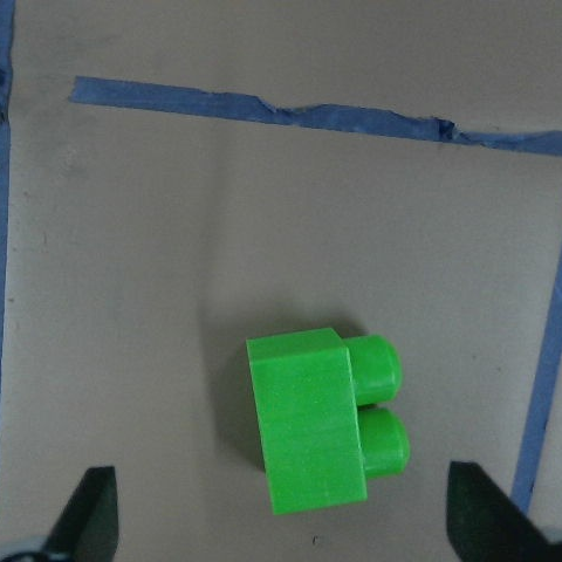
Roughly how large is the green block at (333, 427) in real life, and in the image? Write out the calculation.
Actual span ~ 6.8 cm
Opposite edges: (319, 329), (345, 502)
Apparent span = sqrt((345 - 319)**2 + (502 - 329)**2) = 175 px
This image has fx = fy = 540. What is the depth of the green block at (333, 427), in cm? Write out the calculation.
Distance = focal length * actual span / apparent span = 540 * 6.8 / 175 = 21.0 cm
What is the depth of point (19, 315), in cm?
22.7
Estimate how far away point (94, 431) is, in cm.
23.7
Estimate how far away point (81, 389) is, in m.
0.23
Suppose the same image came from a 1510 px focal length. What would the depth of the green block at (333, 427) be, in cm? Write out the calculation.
Distance = focal length * actual span / apparent span = 1510 * 6.8 / 175 = 58.7 cm
